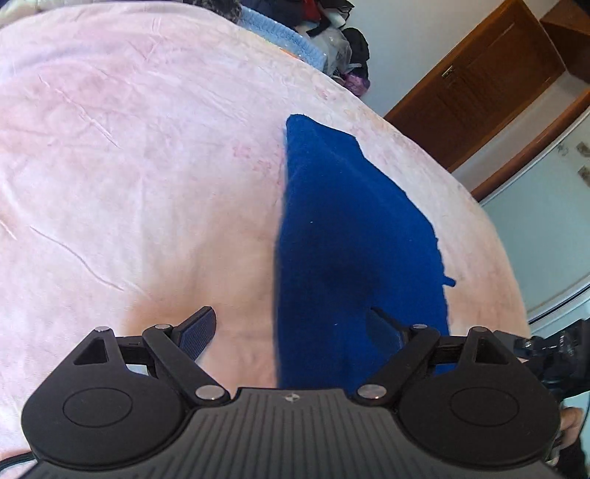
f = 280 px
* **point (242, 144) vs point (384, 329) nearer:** Point (384, 329).
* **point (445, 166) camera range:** 222.7 cm.
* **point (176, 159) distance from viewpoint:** 18.8 cm.
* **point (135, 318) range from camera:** 11.8 cm.
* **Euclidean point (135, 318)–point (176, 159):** 12.2 cm.
